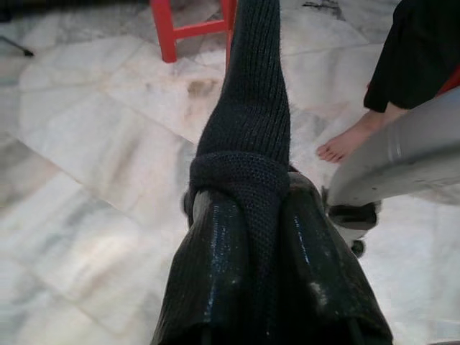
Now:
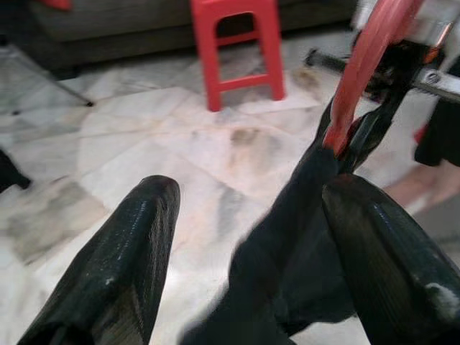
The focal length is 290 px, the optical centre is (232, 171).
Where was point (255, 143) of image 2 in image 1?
[213, 95]
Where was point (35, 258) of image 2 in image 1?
out of view
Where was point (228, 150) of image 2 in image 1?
[185, 103]
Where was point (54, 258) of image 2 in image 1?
[3, 220]
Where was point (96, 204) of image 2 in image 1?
[46, 162]
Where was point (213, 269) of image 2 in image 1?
[173, 221]
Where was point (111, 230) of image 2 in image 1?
on the gripper
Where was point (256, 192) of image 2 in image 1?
hidden
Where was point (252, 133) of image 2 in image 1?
[210, 84]
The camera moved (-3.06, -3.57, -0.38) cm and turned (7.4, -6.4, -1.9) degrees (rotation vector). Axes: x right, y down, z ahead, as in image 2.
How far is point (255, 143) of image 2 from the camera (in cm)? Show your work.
Match in image 1: (213, 95)
Lens distortion: small
Without the rotation = (213, 95) rotated by (-7.4, 6.4, 1.9) degrees = (247, 134)
Shift in y = 134 - 143 = -9 px, too small to triangulate
Estimated depth ~ 111.7 cm
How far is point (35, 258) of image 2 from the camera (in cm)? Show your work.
Match in image 1: out of view, so can't triangulate
Estimated depth ~ 95.4 cm
